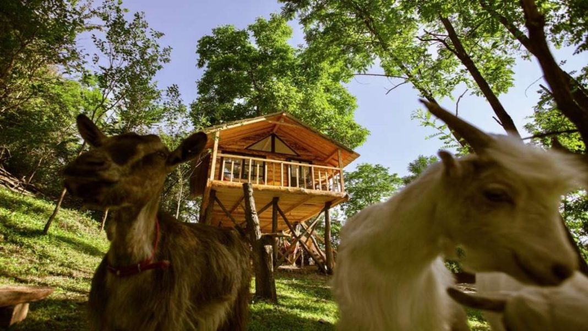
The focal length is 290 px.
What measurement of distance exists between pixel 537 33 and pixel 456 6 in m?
4.29

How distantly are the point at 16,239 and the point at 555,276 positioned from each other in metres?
12.7

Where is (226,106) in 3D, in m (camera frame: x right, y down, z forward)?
(-5.19, -4.57, 22.61)

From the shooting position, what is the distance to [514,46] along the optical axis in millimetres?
7773

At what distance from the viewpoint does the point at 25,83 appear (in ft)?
28.7

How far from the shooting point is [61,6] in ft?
25.7

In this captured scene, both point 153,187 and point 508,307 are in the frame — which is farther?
point 153,187

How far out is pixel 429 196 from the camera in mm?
1739

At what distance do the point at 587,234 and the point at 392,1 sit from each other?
1217cm

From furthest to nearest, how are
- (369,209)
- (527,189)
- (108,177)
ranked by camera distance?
(369,209) > (108,177) > (527,189)

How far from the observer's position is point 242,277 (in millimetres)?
3223

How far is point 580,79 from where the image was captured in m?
4.43

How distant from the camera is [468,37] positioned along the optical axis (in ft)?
25.9

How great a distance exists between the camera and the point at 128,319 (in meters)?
2.13

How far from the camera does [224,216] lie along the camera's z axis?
1836cm

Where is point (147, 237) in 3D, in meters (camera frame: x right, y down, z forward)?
(-1.14, 0.56, 2.28)

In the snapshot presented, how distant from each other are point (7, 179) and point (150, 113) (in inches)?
433

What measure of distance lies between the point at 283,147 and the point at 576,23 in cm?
1414

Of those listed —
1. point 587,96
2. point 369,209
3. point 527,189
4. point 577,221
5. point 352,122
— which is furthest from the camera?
point 352,122

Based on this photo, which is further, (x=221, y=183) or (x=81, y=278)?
(x=221, y=183)

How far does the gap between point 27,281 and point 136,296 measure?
594cm

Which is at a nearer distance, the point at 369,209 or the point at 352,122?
the point at 369,209

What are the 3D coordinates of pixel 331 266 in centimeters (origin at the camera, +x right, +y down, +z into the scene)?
(192, 516, 1498)
